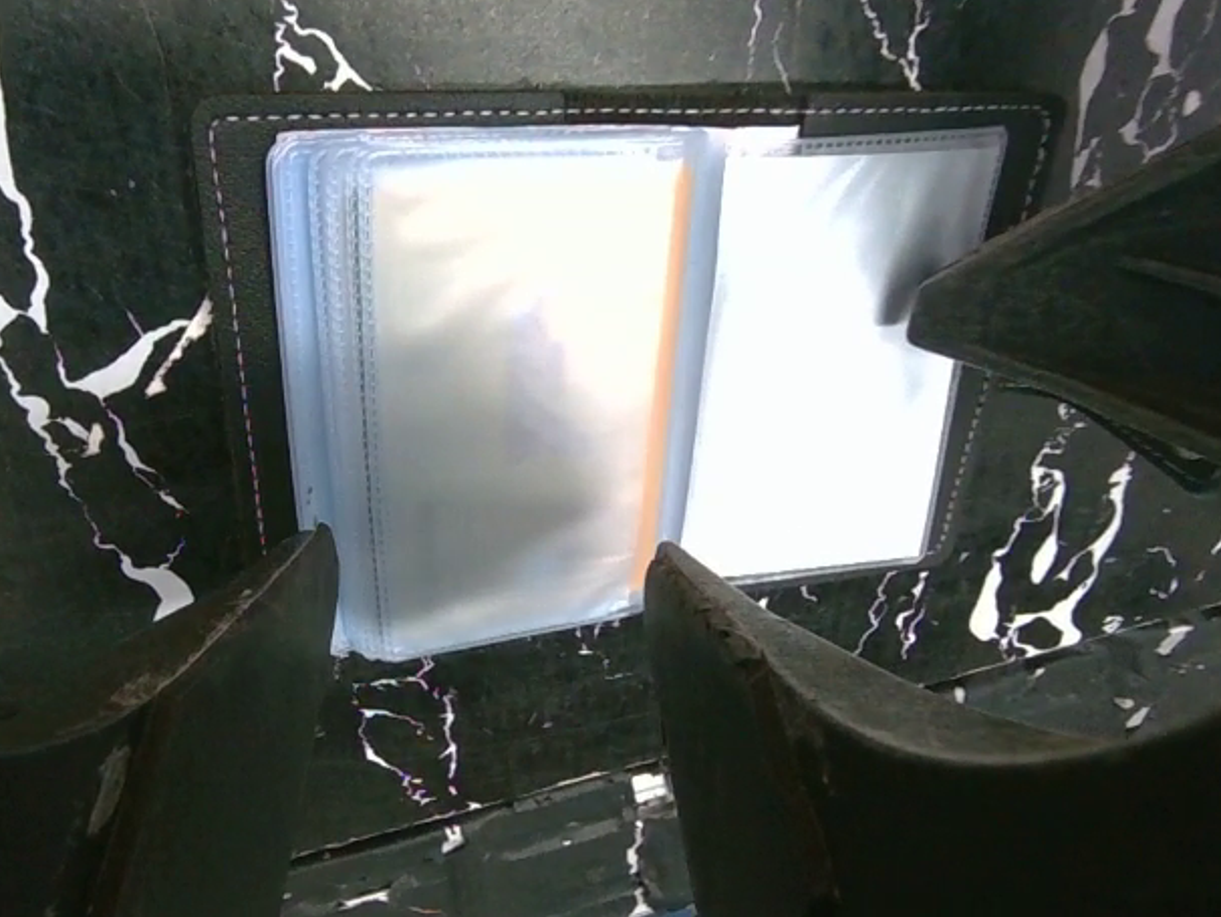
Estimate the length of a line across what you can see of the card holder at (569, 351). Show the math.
Physical size ≈ 10.0 cm
Edges: (624, 94), (635, 610)
Apparent size = √((635 - 624)² + (610 - 94)²) = 516 px
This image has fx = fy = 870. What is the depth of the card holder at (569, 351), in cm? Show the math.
Depth = focal length × physical size / apparent size = 870 × 10.0 / 516 = 16.9 cm
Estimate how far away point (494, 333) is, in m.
0.150
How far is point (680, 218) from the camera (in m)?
0.152
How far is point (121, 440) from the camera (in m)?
0.151
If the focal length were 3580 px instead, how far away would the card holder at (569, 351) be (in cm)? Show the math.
Depth = focal length × physical size / apparent size = 3580 × 10.0 / 516 = 69.4 cm
